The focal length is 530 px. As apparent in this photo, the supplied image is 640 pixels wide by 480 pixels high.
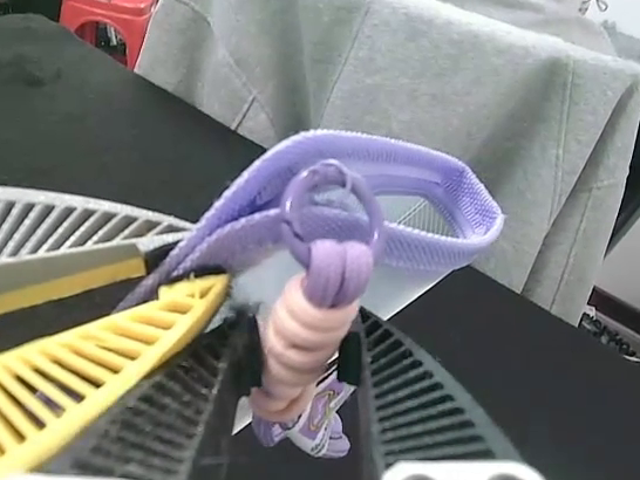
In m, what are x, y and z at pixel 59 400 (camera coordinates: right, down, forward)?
(-0.047, 0.029, 0.096)

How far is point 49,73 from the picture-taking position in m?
0.567

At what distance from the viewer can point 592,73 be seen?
49.8 centimetres

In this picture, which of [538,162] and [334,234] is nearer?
[334,234]

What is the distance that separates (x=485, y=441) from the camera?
8.8 cm

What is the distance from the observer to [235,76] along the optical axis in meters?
0.634

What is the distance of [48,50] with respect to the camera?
608 mm

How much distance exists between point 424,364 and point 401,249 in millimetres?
31

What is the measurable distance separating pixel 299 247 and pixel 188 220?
1.104 feet

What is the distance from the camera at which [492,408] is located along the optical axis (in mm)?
372

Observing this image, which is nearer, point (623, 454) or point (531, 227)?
point (623, 454)

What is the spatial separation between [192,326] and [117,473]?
1.86 inches

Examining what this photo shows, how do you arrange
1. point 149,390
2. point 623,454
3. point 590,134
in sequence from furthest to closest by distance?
point 590,134 > point 623,454 > point 149,390

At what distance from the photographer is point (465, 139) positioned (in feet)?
1.800

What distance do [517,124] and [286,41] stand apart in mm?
265

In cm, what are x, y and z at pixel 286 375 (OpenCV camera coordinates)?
(-0.8, 3.1, 12.4)

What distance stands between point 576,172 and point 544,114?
65 millimetres

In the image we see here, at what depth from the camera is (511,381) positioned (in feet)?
1.298

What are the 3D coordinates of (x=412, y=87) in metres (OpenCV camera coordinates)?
(0.094, -0.157, 0.550)

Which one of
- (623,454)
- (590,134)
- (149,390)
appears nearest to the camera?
(149,390)

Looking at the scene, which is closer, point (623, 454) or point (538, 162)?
point (623, 454)

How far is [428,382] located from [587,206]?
50.5 cm

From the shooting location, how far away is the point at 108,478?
7.6cm
